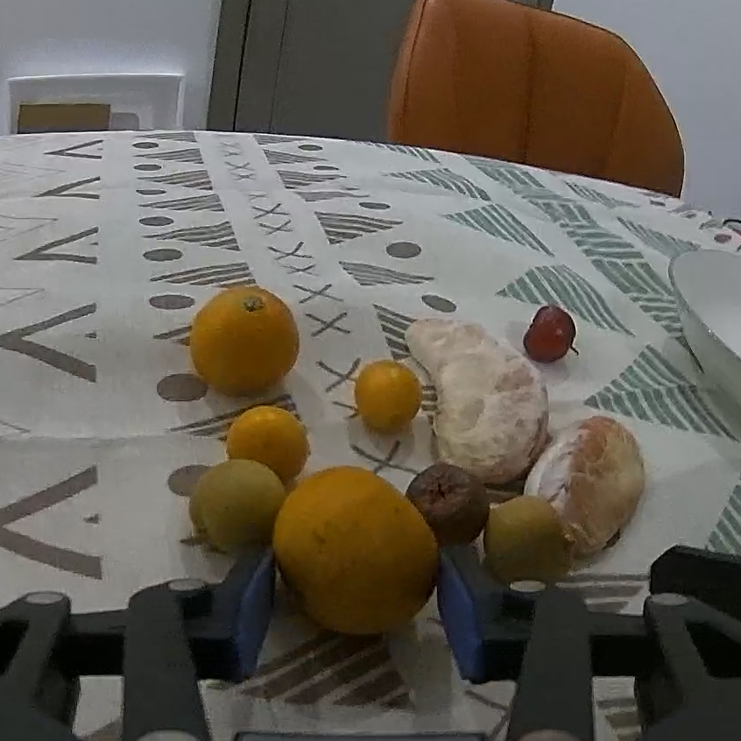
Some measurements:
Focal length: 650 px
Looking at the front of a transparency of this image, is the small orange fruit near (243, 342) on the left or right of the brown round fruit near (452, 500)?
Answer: left
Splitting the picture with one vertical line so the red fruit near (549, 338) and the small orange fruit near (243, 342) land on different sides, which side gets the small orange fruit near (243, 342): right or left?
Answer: left
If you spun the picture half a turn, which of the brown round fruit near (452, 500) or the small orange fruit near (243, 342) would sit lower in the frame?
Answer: the small orange fruit
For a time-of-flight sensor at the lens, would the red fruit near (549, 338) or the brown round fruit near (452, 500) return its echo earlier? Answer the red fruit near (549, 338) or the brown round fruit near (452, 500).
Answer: the brown round fruit
